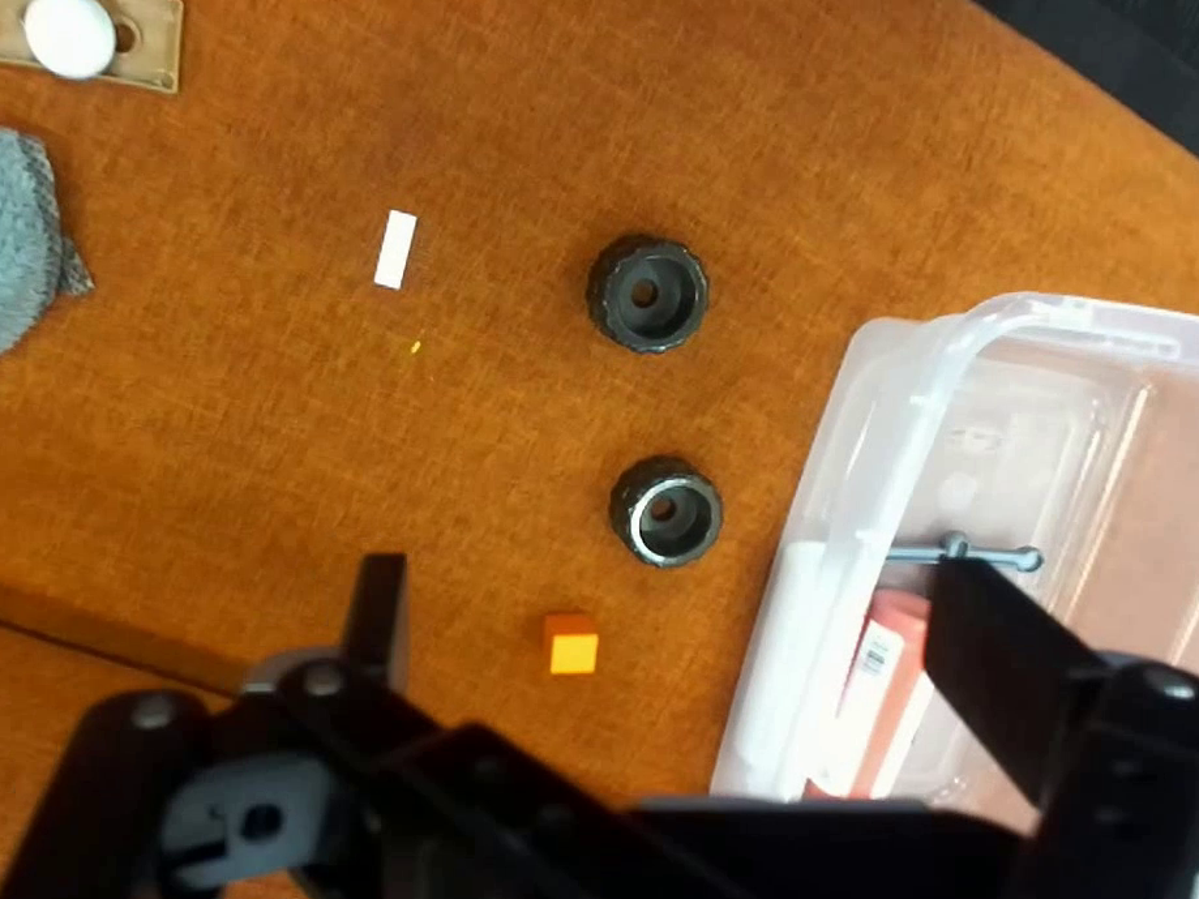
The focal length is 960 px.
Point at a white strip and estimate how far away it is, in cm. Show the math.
Pixel: (399, 223)
Opposite edges: (385, 286), (404, 212)
Size in pixels = sqrt((404 - 385)^2 + (286 - 212)^2) = 76 px
Physical size ≈ 3.8 cm
Depth = focal length * physical size / size in pixels = 960 * 3.8 / 76 = 48.0 cm
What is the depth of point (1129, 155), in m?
0.56
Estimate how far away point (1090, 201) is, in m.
0.56
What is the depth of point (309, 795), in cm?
11.5
